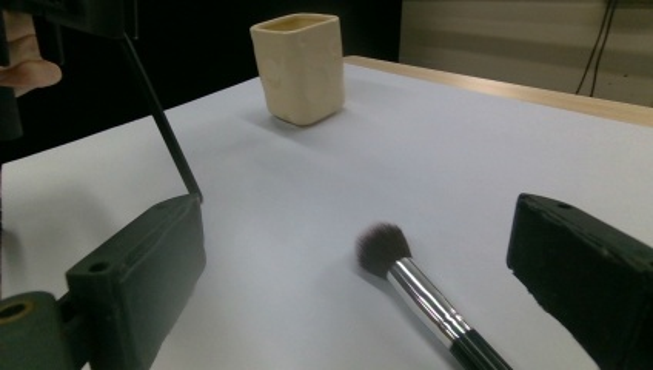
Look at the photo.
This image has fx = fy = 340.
With a dark bar growing down from the image's top, would the silver ferrule stay uncovered longer than the cup?

Yes.

In standard image coordinates, where y grows downward, which of the cup or the silver ferrule has the larger y value?

The silver ferrule.

Which side of the frame should the arm head for if it wants to avoid the silver ferrule: right or left?

Left.

Suppose the robot is aiming for the silver ferrule but is positioned above the cup by mistake. To fix this, should it move right or left?

Right.

With two side-by-side cameras at this spot, which would have the bigger pixel offset between views: the silver ferrule or the cup?

The silver ferrule.

